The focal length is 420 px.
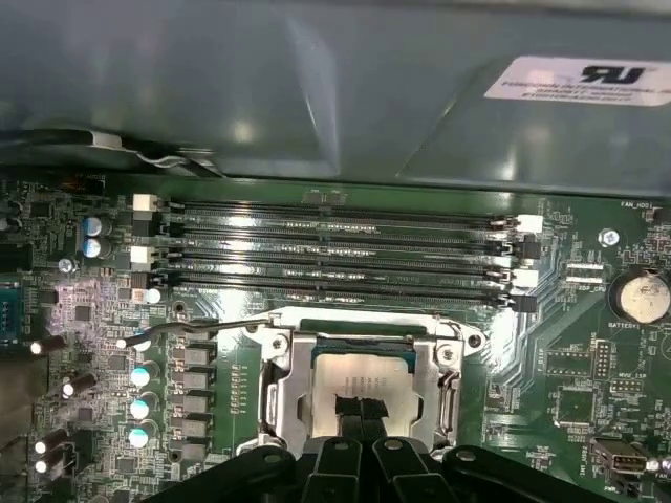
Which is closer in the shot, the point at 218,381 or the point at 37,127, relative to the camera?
the point at 37,127

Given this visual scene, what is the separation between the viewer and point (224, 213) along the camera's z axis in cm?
17.6

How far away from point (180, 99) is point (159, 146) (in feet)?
0.195

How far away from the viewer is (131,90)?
91mm

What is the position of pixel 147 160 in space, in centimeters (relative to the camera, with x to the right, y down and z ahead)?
(-6.9, -3.6, 15.2)

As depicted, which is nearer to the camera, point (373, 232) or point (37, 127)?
point (37, 127)

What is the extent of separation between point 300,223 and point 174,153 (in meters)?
0.056

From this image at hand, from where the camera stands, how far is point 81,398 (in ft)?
0.604

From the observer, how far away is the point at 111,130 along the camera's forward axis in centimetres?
12.8

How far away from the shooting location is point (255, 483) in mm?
95

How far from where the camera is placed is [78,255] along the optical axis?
0.595ft

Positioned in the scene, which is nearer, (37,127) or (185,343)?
(37,127)

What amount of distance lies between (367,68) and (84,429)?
198 millimetres

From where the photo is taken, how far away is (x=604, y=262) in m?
0.174

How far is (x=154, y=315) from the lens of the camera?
181 millimetres

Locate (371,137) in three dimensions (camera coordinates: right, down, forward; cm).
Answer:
(1.0, -3.1, 10.8)

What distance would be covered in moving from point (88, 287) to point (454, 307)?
0.160m

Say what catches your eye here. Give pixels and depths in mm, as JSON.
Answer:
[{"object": "grey metal panel", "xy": [315, 94], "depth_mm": 81}, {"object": "thin lever rod", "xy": [203, 327], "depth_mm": 179}, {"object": "cpu", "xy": [362, 372], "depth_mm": 171}, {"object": "coin battery", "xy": [640, 296], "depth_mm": 168}]
